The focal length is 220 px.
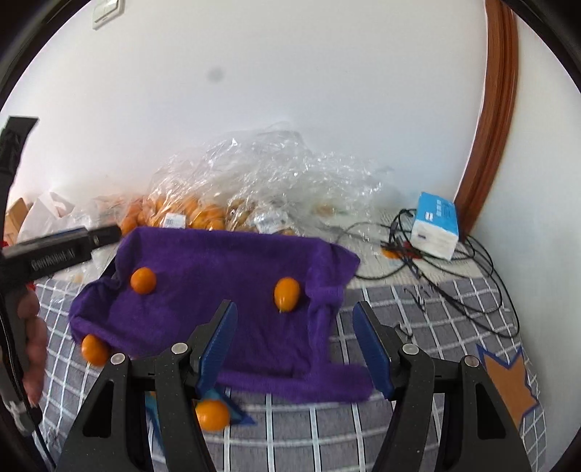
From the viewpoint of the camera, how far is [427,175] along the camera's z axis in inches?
16.71

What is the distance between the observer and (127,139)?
0.34 metres

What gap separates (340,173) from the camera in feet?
1.12

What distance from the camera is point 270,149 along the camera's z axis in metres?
0.37

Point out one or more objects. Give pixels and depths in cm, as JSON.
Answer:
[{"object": "checked cloth", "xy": [436, 309], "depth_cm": 26.8}]

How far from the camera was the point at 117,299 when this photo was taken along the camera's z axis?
25.2 cm

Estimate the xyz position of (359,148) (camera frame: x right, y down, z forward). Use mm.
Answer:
(125, -190, 392)

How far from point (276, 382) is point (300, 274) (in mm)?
161

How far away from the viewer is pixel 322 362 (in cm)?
18.7

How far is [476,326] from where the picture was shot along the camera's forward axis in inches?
9.31

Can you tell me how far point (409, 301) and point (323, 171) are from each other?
0.787ft

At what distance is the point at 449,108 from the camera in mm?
316

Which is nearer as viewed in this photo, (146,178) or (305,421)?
(305,421)

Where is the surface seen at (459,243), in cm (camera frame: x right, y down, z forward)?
(35.6, -0.8, 39.1)

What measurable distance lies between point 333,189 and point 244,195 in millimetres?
158

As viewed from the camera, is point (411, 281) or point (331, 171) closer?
point (411, 281)

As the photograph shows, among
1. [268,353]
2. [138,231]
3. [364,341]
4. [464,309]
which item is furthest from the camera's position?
[138,231]

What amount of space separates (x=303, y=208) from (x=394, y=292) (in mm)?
198
